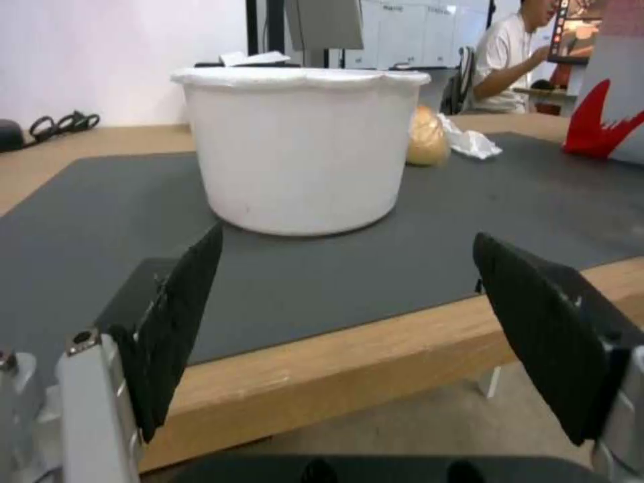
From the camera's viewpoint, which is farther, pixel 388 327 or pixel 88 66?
pixel 88 66

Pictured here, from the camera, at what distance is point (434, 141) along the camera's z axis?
448 millimetres

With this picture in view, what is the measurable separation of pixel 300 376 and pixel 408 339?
6.5 cm

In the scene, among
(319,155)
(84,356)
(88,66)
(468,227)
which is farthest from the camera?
(88,66)

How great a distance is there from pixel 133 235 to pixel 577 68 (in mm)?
1781

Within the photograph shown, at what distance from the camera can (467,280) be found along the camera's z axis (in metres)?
0.234

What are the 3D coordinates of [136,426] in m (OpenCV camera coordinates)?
(-0.045, 0.034, 0.077)

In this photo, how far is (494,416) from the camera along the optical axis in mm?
1179

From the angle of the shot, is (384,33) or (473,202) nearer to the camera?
(473,202)

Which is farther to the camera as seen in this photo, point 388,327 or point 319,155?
point 319,155

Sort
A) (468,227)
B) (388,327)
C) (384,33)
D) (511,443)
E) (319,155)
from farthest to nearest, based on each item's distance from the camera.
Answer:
(384,33) > (511,443) > (468,227) > (319,155) > (388,327)

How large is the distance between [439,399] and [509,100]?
1376 mm

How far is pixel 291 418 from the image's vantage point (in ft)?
0.554

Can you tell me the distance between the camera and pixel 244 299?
0.692ft

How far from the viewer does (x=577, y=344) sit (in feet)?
0.256

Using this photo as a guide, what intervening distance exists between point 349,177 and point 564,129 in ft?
2.404

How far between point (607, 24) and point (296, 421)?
61.4cm

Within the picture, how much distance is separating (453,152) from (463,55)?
79.54 inches

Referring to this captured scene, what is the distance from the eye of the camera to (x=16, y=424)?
65 mm

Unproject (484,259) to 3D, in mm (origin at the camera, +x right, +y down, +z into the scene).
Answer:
(58, 5, 119)

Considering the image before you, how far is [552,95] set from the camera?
5.173ft

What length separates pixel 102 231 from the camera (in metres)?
0.283

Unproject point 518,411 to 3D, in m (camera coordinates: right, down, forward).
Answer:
(0.720, 0.479, 1.202)
